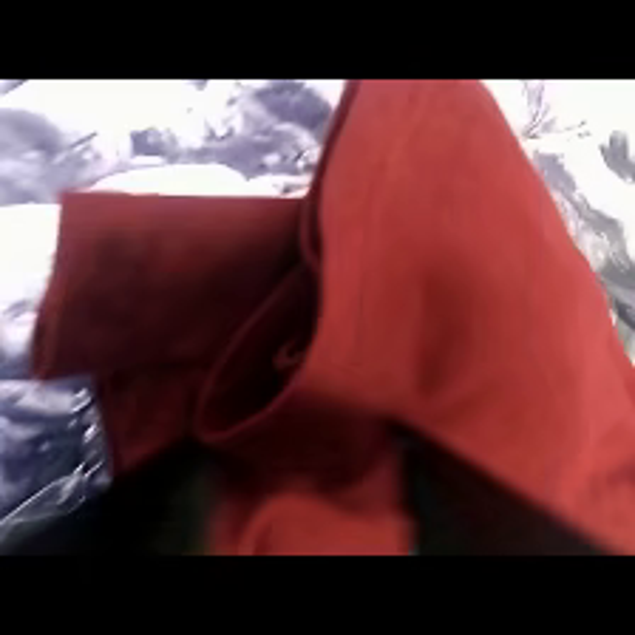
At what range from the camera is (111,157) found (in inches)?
6.34

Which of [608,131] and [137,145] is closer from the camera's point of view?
[137,145]

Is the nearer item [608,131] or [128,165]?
[128,165]

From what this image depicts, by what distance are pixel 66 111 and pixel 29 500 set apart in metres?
0.10

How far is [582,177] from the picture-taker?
0.823ft

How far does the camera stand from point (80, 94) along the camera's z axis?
15.1cm

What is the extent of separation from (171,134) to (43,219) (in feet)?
0.12

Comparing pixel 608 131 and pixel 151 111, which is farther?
pixel 608 131

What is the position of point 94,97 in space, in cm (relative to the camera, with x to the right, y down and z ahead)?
(-4.5, -5.2, 15.3)

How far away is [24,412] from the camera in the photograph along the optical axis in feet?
0.58

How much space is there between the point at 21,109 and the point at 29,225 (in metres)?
0.03

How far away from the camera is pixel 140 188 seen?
16.8 cm

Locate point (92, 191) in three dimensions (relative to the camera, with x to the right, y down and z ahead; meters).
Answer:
(-0.048, -0.032, 0.160)

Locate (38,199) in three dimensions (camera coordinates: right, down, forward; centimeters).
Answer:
(-5.9, -3.0, 15.6)

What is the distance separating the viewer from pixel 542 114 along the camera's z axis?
0.23m

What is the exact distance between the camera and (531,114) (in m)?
0.23

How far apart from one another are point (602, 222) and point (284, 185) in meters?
0.15

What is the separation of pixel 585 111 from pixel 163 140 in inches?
6.07

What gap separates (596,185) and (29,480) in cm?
22.1

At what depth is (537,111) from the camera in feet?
0.74

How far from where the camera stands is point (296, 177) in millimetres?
189
